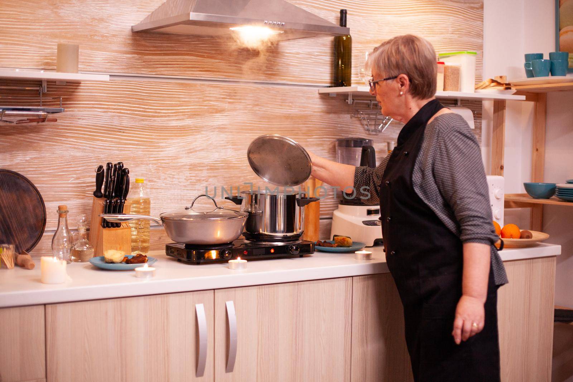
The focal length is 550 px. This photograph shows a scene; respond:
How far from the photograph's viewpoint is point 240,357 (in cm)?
175

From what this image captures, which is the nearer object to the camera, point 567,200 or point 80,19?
point 80,19

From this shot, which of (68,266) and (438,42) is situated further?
(438,42)

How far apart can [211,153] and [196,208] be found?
23 cm

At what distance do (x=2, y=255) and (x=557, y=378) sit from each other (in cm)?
253

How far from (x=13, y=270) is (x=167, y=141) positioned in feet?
2.40

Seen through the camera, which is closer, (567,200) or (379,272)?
(379,272)

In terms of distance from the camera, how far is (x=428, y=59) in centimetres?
169

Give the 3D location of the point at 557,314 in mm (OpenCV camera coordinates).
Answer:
(1322, 604, 2695)

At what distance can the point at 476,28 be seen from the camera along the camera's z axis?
111 inches

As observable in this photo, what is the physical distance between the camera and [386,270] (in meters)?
1.97

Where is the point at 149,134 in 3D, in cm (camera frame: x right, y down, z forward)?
(-53, -22, 214)

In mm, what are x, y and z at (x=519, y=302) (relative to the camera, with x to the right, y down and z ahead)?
(953, 458, 2260)

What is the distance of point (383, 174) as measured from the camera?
2.01 metres

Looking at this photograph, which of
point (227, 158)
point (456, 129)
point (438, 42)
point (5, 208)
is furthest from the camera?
point (438, 42)

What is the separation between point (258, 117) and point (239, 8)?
57 cm

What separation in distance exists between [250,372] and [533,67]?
1.95 meters

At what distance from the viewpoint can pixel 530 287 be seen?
90.0 inches

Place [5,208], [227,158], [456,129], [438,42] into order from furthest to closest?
[438,42], [227,158], [5,208], [456,129]

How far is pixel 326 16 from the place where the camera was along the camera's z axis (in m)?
2.45

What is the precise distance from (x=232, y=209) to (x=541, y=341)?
143 cm

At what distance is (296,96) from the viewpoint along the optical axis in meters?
2.41

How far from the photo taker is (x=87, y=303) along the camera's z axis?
1551 millimetres
